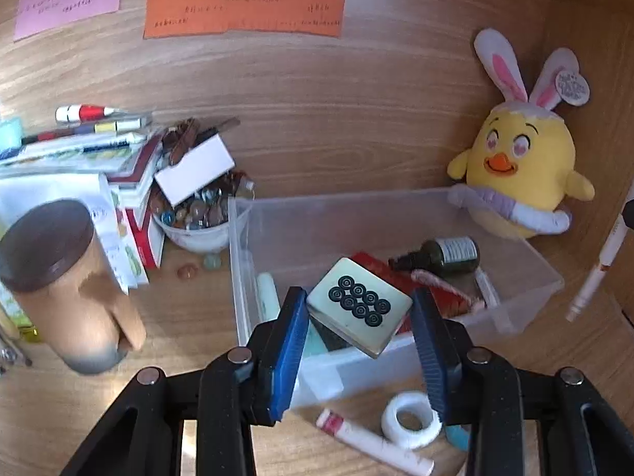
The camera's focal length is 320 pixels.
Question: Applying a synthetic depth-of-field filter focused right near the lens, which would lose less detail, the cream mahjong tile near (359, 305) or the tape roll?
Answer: the cream mahjong tile

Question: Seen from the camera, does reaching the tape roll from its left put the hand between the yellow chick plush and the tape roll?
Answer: no

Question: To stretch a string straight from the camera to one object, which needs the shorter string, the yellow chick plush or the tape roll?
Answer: the tape roll

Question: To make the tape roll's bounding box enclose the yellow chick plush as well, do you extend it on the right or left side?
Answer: right

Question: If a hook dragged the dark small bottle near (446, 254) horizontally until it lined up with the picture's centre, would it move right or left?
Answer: left

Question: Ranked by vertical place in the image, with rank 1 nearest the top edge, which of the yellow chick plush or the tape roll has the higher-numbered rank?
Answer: the tape roll

